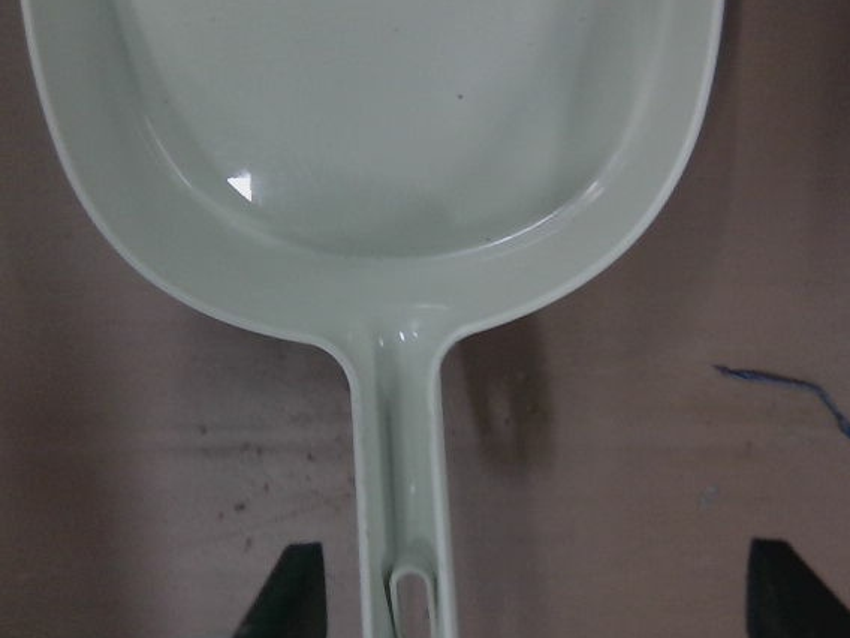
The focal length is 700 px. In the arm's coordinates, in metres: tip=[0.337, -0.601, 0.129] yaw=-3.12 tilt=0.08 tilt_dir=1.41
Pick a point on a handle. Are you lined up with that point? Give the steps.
Handle: pixel (410, 629)
Where the gripper would land: (514, 377)
Offset right in the picture ≈ -0.038 m
Offset up in the picture ≈ -0.065 m
Picture right, in the arm's axes = (cos(yaw), sin(yaw)) = (cos(-3.12), sin(-3.12)) = (-1.000, -0.022)
Picture up, in the arm's axes = (-sin(yaw), cos(yaw)) = (0.022, -1.000)
Move = offset right * picture right + offset up * picture up = -0.038 * (-1.000, -0.022) + (-0.065) * (0.022, -1.000) = (0.037, 0.066) m
New position = tip + move = (0.337, -0.601) + (0.037, 0.066) = (0.374, -0.535) m
Distance to move = sqrt(0.037^2 + 0.066^2) = 0.076 m
Lined up (within 0.02 m)? 0.076 >= 0.02, so no
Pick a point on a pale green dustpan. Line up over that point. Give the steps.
Pale green dustpan: pixel (367, 153)
Where the gripper would land: (514, 377)
Offset right in the picture ≈ -0.056 m
Offset up in the picture ≈ 0.095 m
Picture right, in the arm's axes = (cos(yaw), sin(yaw)) = (cos(-3.12), sin(-3.12)) = (-1.000, -0.022)
Picture up, in the arm's axes = (-sin(yaw), cos(yaw)) = (0.022, -1.000)
Move = offset right * picture right + offset up * picture up = -0.056 * (-1.000, -0.022) + 0.095 * (0.022, -1.000) = (0.058, -0.094) m
New position = tip + move = (0.337, -0.601) + (0.058, -0.094) = (0.395, -0.695) m
Distance to move = sqrt(0.058^2 + (-0.094)^2) = 0.110 m
Lined up before moving (within 0.02 m)? 0.110 >= 0.02, so no
